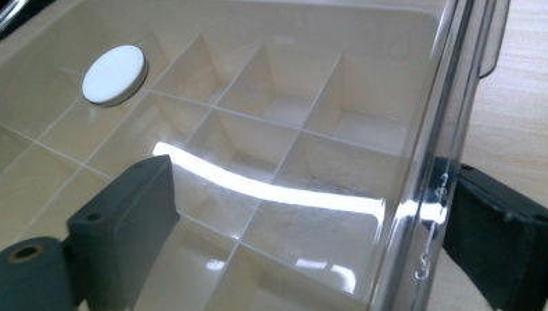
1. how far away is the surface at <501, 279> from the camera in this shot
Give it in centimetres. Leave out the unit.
6.8
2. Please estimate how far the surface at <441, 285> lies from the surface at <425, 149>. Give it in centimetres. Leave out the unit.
8.6
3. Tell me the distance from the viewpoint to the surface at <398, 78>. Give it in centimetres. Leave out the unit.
17.8
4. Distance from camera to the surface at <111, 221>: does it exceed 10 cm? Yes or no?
no
